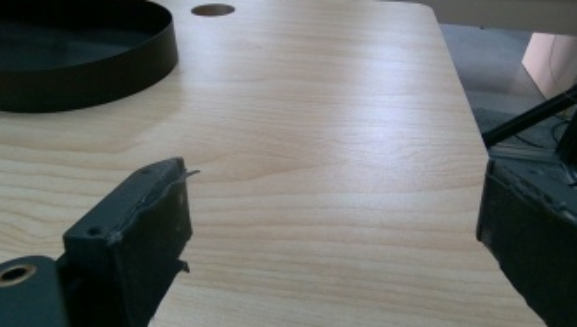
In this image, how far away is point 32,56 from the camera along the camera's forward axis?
1.085 ft

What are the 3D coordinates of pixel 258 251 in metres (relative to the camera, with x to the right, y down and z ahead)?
(-0.013, 0.037, 0.162)

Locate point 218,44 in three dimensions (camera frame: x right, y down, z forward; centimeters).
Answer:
(-6.5, -11.1, 35.2)

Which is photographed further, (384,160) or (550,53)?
(550,53)

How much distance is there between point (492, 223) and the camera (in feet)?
0.291

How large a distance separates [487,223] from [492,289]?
0.072 metres

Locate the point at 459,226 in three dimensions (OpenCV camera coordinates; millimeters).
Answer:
(80, 29, 172)

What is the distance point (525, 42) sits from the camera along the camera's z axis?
7.317 feet

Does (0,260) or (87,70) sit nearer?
(0,260)

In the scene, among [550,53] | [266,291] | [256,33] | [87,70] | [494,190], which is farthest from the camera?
[550,53]

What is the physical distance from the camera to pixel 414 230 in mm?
171

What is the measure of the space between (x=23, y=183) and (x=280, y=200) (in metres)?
0.133

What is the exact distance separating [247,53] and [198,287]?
0.785 feet

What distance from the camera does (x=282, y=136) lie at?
0.232 metres

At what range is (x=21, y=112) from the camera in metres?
0.254

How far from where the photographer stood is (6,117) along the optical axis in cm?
24.9

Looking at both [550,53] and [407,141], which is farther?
[550,53]

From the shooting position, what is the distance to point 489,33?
2356mm

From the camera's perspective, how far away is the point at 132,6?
0.359 metres

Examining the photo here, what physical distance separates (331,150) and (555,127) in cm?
169.9

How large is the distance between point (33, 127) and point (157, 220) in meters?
0.210

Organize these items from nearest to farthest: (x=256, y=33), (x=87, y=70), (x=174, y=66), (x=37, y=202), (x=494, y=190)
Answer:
(x=494, y=190) → (x=37, y=202) → (x=87, y=70) → (x=174, y=66) → (x=256, y=33)
